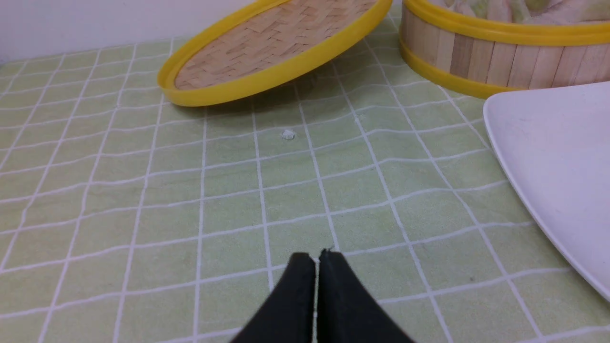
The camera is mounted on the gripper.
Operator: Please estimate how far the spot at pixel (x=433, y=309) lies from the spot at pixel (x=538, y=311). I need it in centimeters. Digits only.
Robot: 5.8
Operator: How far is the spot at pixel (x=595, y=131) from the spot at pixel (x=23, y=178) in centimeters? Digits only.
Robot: 49.1
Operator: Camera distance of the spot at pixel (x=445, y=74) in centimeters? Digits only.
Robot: 42.0
